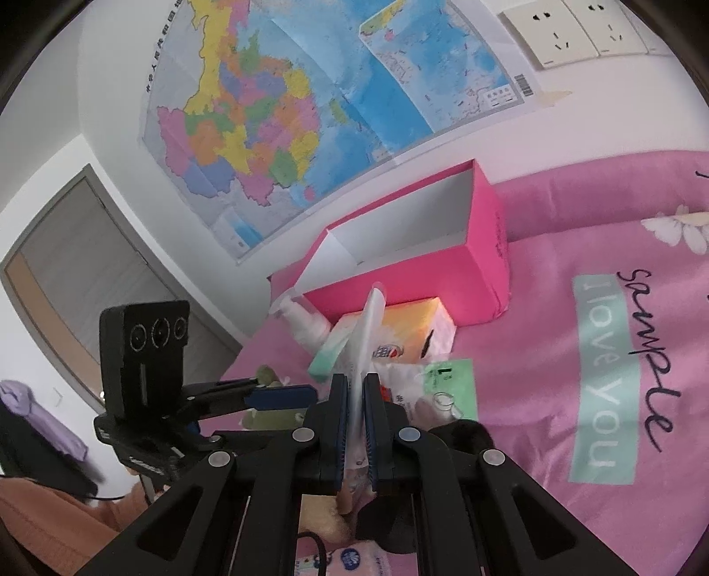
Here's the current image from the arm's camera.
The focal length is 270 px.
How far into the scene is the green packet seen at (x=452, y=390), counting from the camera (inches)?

6.3 inches.

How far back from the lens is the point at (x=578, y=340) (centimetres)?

15.8 centimetres.

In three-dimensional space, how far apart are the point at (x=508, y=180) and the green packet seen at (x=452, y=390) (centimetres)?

29.6 centimetres.

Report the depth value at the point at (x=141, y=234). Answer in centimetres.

116.8 centimetres.

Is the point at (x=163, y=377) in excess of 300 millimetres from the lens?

No.

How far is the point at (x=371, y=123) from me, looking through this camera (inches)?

12.8 inches.

